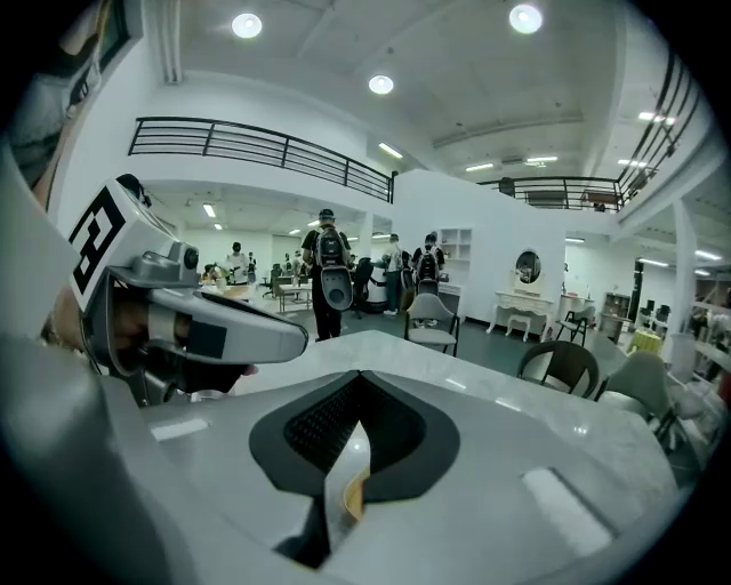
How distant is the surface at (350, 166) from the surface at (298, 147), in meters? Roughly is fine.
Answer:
1.4
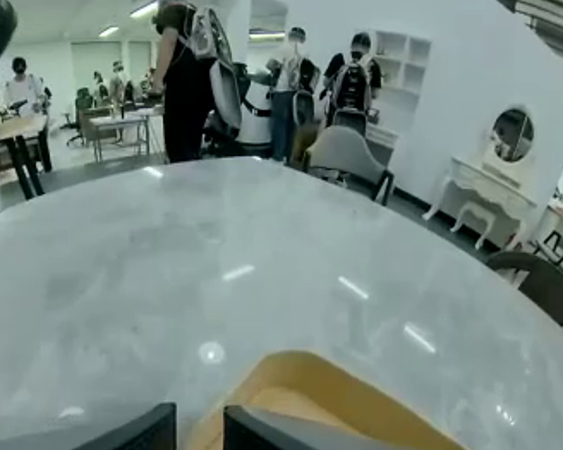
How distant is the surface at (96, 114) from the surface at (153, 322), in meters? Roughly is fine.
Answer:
5.6
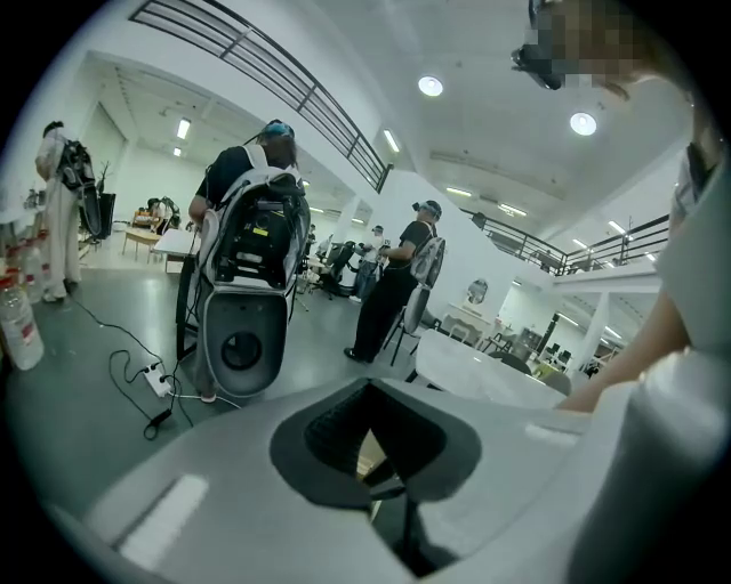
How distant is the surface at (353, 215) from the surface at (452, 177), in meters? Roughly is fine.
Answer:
5.6
